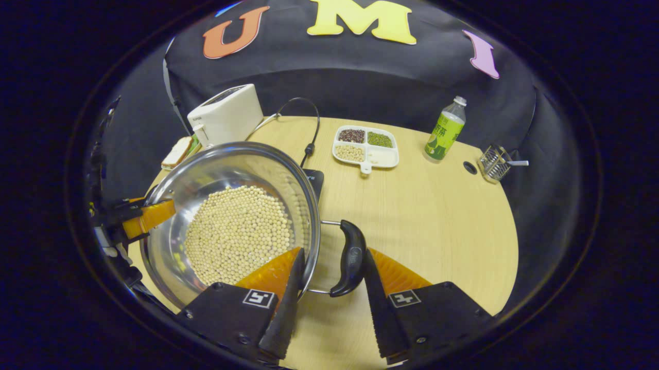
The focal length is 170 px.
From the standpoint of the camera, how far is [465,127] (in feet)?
1.596

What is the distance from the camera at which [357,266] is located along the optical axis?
0.378 ft

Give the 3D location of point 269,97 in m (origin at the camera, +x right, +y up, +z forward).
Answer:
(-0.230, 0.388, 0.499)

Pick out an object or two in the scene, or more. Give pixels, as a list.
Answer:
- black cord (310, 149)

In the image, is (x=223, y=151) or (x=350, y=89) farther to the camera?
(x=350, y=89)

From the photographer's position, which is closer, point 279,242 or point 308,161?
point 279,242

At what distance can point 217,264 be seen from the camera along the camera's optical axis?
0.519 feet

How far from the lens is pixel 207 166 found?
0.198 meters

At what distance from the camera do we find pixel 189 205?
0.196 metres

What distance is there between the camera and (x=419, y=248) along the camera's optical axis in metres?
0.243

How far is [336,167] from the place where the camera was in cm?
36.0

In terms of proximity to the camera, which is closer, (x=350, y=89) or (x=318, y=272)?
(x=318, y=272)

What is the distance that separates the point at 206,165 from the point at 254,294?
0.734 feet

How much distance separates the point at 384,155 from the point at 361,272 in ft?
1.041

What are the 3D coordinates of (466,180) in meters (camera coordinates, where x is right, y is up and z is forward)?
(0.367, 0.029, 0.340)

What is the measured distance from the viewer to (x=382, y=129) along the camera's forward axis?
1.400 ft

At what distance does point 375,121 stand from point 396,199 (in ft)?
1.329

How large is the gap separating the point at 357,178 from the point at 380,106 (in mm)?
375
